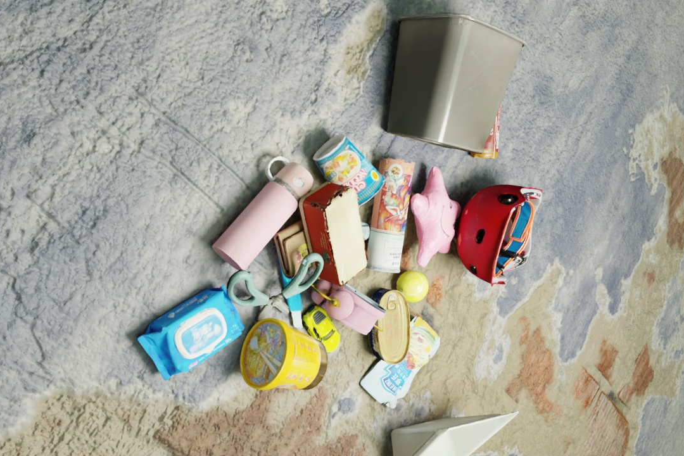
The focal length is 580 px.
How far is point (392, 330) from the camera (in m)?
1.14
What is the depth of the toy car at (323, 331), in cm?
108.9
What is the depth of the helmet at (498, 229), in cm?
122.9
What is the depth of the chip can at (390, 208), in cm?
112.2
